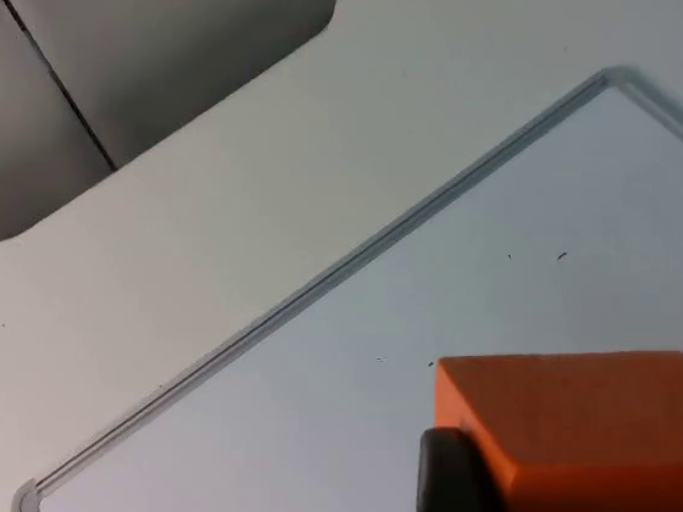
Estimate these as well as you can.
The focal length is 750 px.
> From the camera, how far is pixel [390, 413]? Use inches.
21.0 in.
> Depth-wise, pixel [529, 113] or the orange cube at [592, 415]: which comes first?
The orange cube at [592, 415].
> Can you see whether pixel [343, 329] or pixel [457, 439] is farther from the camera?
Pixel [343, 329].
